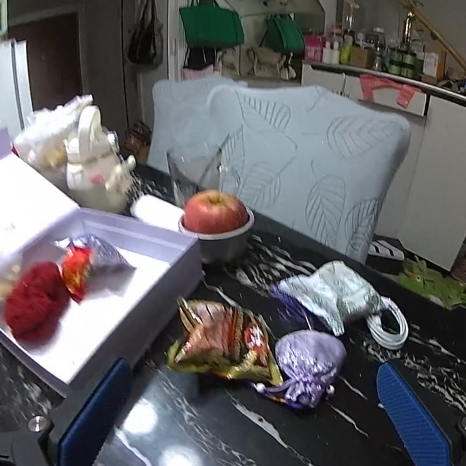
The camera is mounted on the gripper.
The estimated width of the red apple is 0.078 meters.
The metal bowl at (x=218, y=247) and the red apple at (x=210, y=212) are 0.045 meters apart.
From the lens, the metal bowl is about 0.368 meters away.
